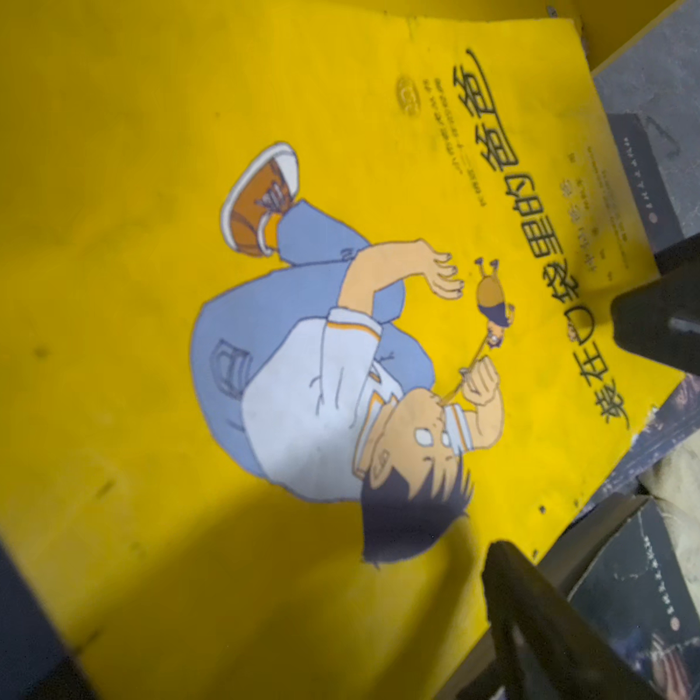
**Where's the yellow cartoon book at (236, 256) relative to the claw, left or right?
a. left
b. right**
a. left

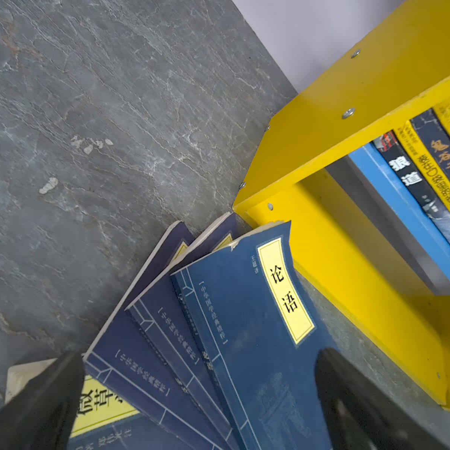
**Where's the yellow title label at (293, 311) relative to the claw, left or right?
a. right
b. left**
a. right

